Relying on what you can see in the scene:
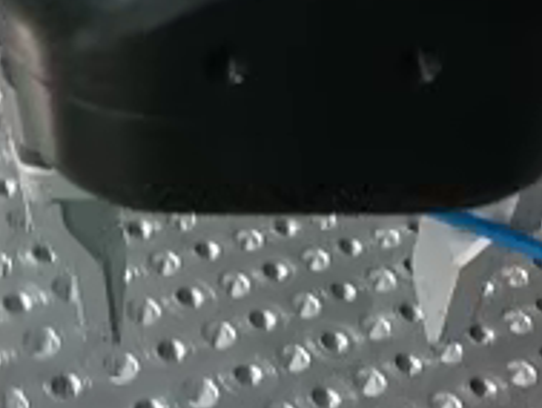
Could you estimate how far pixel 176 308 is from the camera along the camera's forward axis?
22.3 cm

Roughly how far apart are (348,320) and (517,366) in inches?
1.90

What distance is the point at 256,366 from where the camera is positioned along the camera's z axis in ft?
0.71

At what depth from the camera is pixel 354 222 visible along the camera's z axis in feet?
0.89

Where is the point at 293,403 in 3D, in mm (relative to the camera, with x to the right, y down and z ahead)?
(6, 48, 209)

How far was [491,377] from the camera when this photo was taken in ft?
0.77

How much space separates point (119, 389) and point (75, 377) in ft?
0.03

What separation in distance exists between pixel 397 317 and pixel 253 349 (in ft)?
0.15

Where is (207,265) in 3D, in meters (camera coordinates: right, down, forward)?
(-0.017, 0.017, 0.239)

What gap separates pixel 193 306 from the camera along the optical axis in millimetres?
228

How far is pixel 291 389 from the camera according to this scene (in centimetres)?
21.3

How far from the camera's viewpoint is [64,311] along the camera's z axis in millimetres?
213

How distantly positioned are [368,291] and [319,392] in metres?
0.04

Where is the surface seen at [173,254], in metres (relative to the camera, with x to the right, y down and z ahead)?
(-0.027, 0.014, 0.239)

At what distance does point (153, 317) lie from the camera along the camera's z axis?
0.722ft

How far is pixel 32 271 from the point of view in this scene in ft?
0.72
